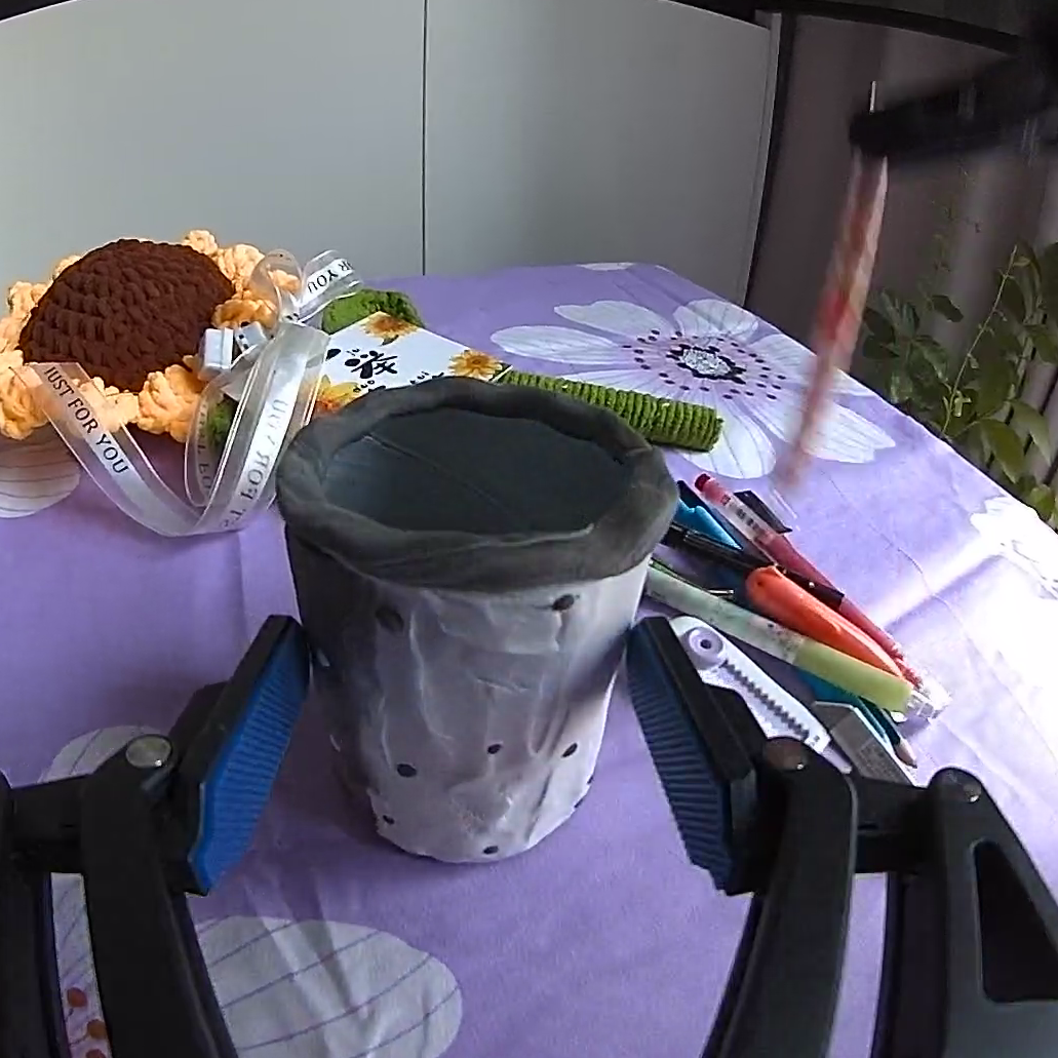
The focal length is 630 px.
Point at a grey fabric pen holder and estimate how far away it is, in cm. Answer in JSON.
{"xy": [446, 620], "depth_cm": 9.0}
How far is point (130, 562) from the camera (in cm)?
22.1
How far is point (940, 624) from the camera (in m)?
0.200
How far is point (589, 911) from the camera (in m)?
0.126
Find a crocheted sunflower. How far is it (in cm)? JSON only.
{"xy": [126, 309], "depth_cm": 27.4}
